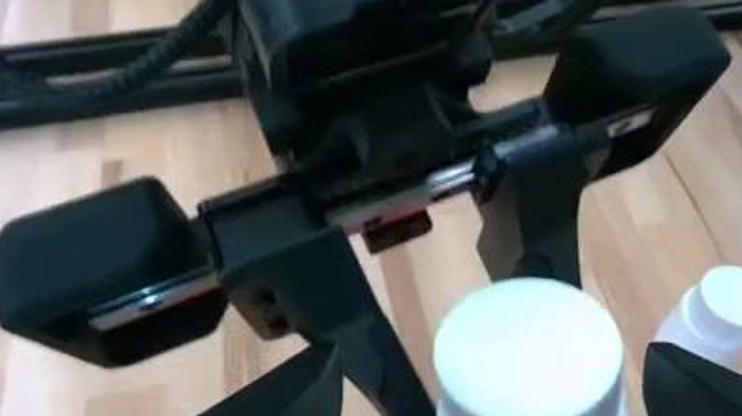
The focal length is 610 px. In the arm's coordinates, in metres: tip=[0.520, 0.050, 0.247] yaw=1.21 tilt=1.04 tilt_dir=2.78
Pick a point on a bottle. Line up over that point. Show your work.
Bottle: at (530, 343)
Going straight down, the gripper lands at: (496, 371)
Error right in the picture ≈ 0.006 m
Error up in the picture ≈ 0.007 m
Picture right, in the arm's axes = (cos(yaw), sin(yaw)) = (cos(1.21), sin(1.21)) = (0.353, 0.936)
Picture up, in the arm's axes = (-sin(yaw), cos(yaw)) = (-0.936, 0.353)
Move = error right × picture right + error up × picture up = 0.006 × (0.353, 0.936) + 0.007 × (-0.936, 0.353) = (-0.004, 0.008) m
Target = tip + move = (0.520, 0.050) + (-0.004, 0.008) = (0.516, 0.058) m
Distance to move = √((-0.004)² + 0.008²) = 0.009 m
Lined up already (within 0.02 m)? 0.009 < 0.02, so yes
